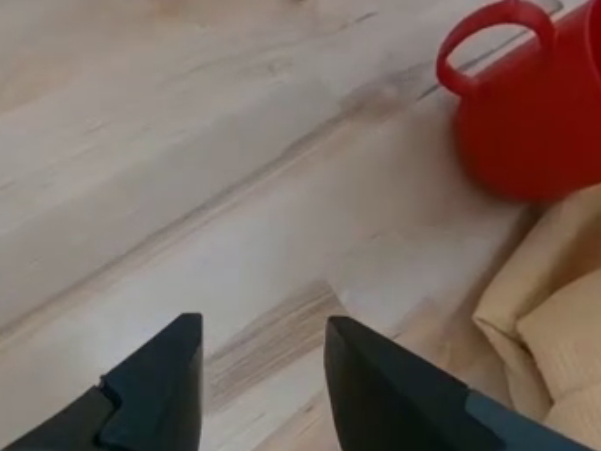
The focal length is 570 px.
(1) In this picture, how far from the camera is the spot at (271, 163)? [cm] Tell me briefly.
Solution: The depth of the spot at (271, 163) is 29.4cm.
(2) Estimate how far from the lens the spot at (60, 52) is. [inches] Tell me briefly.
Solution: The spot at (60, 52) lies at roughly 9.9in from the camera.
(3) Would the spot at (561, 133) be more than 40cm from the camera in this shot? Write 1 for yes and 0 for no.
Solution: 0
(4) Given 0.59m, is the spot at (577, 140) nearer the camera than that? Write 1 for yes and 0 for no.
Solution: 1
